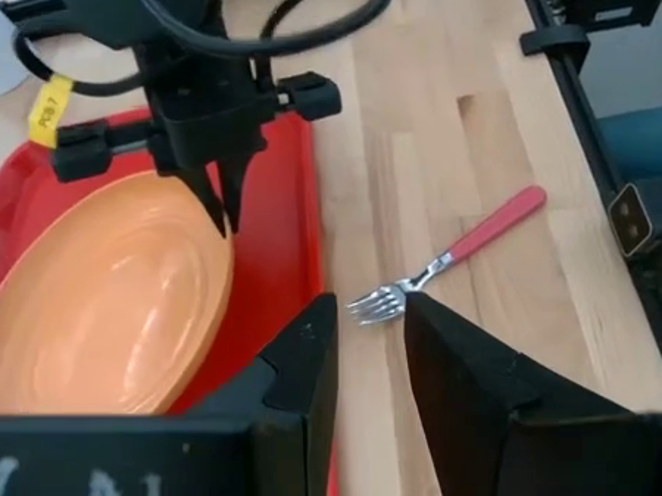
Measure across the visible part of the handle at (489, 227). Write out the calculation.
Actual span ≈ 9.4 cm
Opposite edges: (450, 255), (543, 190)
Span in the image = √((543 − 450)² + (255 − 190)²) = 113 px
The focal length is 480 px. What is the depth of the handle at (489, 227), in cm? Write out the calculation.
Distance from the camera = focal length × actual span / span in the image = 480 × 9.4 / 113 = 39.9 cm
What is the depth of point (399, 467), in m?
0.32
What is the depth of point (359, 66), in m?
0.50
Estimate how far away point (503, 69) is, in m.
0.46
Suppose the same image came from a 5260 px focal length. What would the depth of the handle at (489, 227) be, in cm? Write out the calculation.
Distance from the camera = focal length × actual span / span in the image = 5260 × 9.4 / 113 = 437.6 cm
